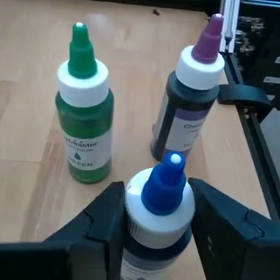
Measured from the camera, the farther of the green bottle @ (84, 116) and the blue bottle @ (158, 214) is the green bottle.
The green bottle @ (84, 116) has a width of 34 millimeters.
